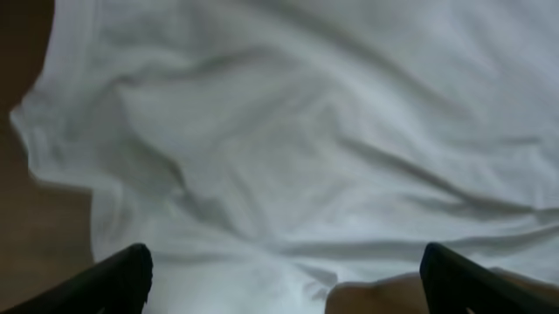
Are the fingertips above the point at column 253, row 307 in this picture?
Yes.

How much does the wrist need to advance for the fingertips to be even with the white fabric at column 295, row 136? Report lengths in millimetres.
The white fabric: 135 mm.

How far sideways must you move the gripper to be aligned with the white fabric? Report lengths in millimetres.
11 mm right, more or less.

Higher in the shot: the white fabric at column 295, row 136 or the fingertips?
In the shot, the white fabric at column 295, row 136 appears higher than the fingertips.

